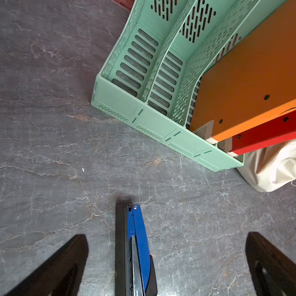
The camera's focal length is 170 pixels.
Image up/down needed from the gripper axis for the blue stapler at 134,254:
down
the blue stapler at 134,254 horizontal offset from tool tip:
left 2.1 inches
